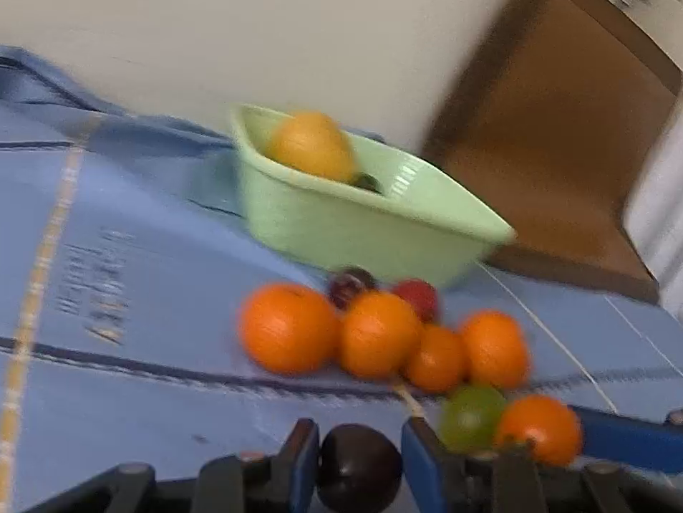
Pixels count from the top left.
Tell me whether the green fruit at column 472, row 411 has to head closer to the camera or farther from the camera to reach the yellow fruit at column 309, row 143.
Farther.
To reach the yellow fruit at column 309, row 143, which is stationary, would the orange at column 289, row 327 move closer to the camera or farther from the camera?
Farther.
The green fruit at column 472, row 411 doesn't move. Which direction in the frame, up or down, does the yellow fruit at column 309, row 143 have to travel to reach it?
Down.
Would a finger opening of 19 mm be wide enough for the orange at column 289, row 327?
No.
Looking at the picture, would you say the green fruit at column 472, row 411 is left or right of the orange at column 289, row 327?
Right.
